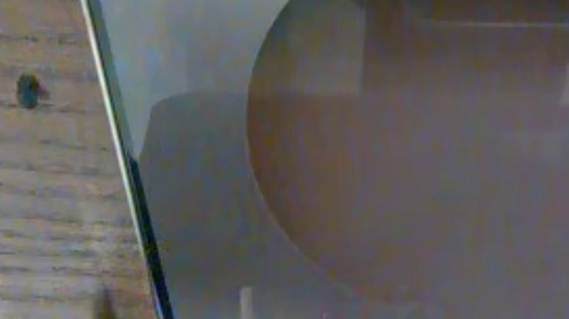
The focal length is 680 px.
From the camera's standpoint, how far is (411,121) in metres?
0.09

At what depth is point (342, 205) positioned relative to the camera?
0.09m

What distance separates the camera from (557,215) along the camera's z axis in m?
0.08

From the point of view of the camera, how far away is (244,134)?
0.09 m

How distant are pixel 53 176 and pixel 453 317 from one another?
2.24 inches

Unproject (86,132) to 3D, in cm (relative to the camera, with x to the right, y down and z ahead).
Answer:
(-2.5, -0.4, 9.6)

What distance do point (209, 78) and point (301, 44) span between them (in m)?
0.01

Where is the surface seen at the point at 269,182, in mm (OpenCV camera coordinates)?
(-1, 3, 91)

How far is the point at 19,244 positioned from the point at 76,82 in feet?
0.08

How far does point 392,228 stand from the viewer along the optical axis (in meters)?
0.09

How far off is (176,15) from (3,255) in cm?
4.3

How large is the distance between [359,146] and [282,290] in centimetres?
2.3

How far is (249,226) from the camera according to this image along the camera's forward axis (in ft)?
0.31

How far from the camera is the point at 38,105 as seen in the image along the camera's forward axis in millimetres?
96

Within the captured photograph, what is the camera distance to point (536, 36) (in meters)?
0.08

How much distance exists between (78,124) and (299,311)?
0.125 feet

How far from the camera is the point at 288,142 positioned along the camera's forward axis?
8.9cm

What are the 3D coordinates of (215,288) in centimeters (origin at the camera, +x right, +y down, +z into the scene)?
(-0.9, 1.8, 9.8)
